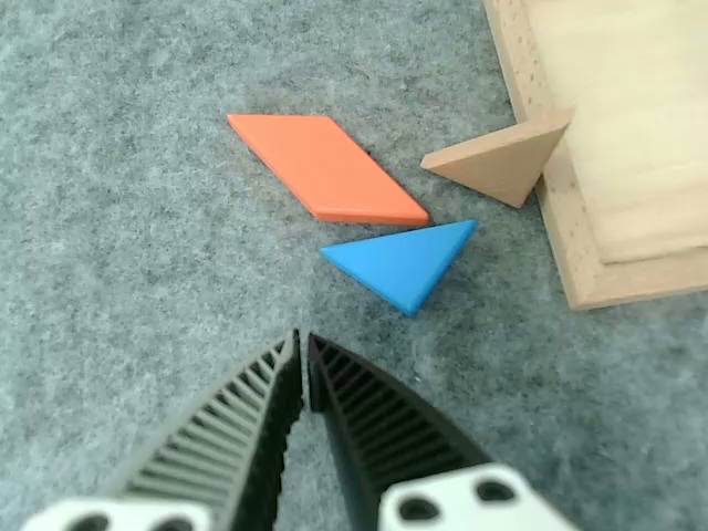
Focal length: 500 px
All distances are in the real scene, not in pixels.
Tell me how far it is between the point at column 446, row 344 and the point at column 533, row 453. Tell me briefly.
Around 3.8 cm, point to point.
The point at column 50, row 294 is less than 40 cm from camera, true?
yes
Depth comparison between the point at column 533, row 453 and the point at column 258, row 264: which is farther? Answer in a sentence.
The point at column 258, row 264 is deeper.
Of the point at column 158, row 86 and the point at column 446, row 344, which is a longer way from the camera? Answer in a sentence.
The point at column 158, row 86, it's more distant.
What's the camera's distance to the point at column 20, row 487? Answer in a sentence.
It's 14.9 cm away.
How far away from the viewer does the point at column 285, row 100 sit? Tell me briefly.
Approximately 17.6 cm.
How far apart, point to point, are the point at column 158, row 86 and the point at column 20, row 487? Tell me briefly.
About 13.8 cm, straight-line.
How distant is the point at column 258, row 264 from the point at column 50, row 294? Answer in a sentence.
It comes to 7.0 cm.
